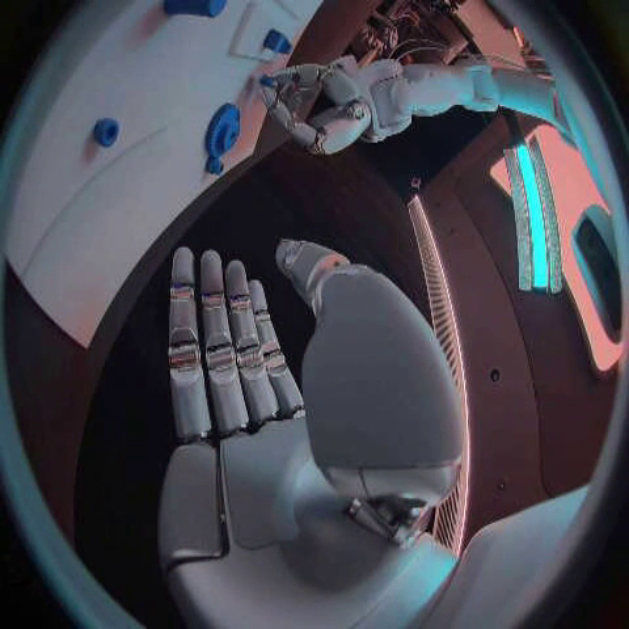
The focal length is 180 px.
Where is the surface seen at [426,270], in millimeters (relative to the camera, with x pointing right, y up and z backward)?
(1638, 483, -2120)

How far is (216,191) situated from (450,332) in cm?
214.3

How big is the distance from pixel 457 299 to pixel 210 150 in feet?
7.437

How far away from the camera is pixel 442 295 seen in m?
1.792

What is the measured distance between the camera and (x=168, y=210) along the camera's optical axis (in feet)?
0.513

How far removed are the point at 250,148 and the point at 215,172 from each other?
14.9cm

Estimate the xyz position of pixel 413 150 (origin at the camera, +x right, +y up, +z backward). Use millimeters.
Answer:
(1717, 2166, -2126)

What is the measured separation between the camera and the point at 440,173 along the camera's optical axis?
211.6 centimetres

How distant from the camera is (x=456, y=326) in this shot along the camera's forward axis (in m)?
1.489

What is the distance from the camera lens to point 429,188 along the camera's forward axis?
2355 millimetres

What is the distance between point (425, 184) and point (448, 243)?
4.221 feet

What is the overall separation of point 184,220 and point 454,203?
2969 mm

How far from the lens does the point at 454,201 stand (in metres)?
1.809

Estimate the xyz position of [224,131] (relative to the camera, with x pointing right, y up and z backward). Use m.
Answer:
(-0.105, 0.182, -0.159)

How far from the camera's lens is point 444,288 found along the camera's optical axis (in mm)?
1776

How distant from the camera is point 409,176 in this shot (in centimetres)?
244.1

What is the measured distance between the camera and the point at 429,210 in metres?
2.294

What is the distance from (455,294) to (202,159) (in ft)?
7.575
